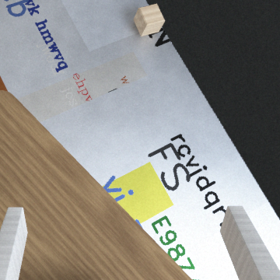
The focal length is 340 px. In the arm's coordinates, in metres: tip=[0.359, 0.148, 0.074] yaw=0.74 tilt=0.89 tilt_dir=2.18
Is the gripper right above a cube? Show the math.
Cube: at (148, 19)
Going straight down, the gripper lands at: (78, 228)
Error right in the picture: about 0.057 m
Error up in the picture: about 0.169 m
Picture right, in the arm's axes = (cos(yaw), sin(yaw)) = (cos(0.74), sin(0.74)) = (0.738, 0.674)
Picture up, in the arm's axes = (-sin(yaw), cos(yaw)) = (-0.674, 0.738)
Move = error right * picture right + error up * picture up = 0.057 * (0.738, 0.674) + 0.169 * (-0.674, 0.738) = (-0.072, 0.163) m
New position = tip + move = (0.359, 0.148) + (-0.072, 0.163) = (0.287, 0.311) m
Distance to move = sqrt((-0.072)^2 + 0.163^2) = 0.178 m
Lined up (within 0.02 m)? 0.178 >= 0.02, so no
